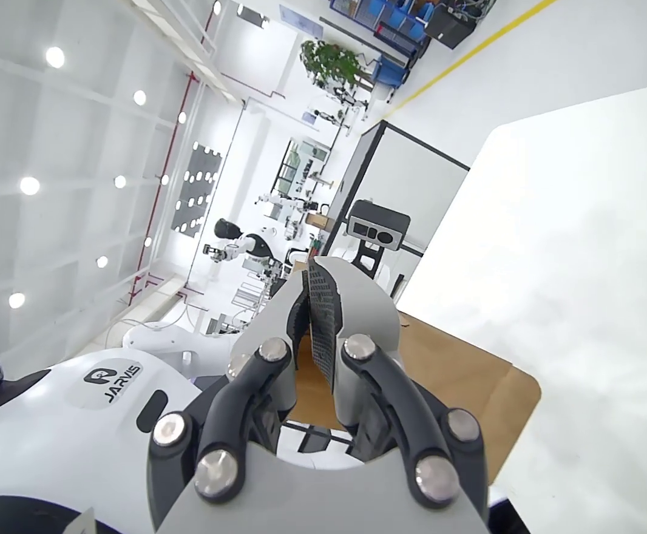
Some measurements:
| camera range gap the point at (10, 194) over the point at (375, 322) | 3.21 m |
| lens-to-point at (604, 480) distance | 0.26 m |
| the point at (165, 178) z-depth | 6.28 m |
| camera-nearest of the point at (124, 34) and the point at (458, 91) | The point at (458, 91) |
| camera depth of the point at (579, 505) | 0.27 m |
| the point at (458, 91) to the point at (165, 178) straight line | 5.82 m |
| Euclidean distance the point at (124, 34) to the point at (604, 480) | 6.15 m |
